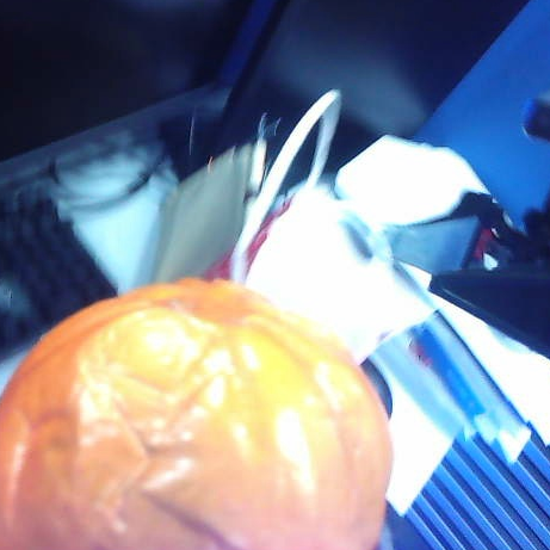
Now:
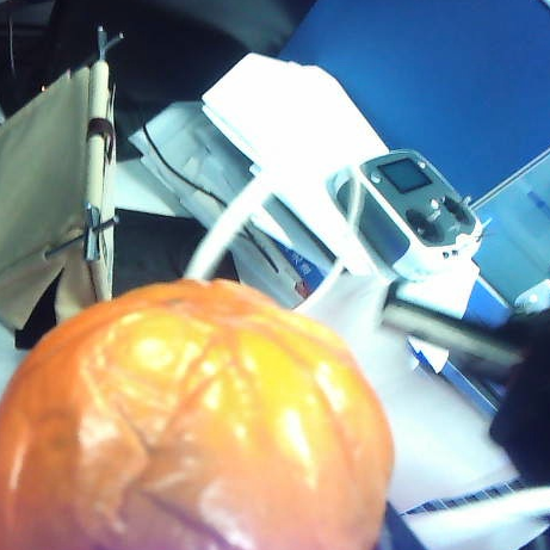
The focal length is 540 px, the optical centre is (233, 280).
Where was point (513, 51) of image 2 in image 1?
out of view
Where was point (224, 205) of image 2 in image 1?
hidden
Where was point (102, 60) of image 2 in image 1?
[261, 143]
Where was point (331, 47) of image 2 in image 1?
[460, 132]
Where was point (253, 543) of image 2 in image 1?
moved
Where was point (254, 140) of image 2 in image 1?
[382, 211]
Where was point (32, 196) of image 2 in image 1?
[196, 244]
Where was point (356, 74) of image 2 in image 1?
[487, 157]
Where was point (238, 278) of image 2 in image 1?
hidden
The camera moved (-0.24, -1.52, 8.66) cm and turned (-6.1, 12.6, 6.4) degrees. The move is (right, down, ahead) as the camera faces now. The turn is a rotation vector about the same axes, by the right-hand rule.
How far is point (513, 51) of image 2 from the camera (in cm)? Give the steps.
Same point in image 1: out of view, so can't triangulate
Estimated depth ≈ 61.1 cm
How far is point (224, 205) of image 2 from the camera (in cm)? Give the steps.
Same point in image 1: hidden, so can't triangulate
Estimated depth ≈ 62.9 cm
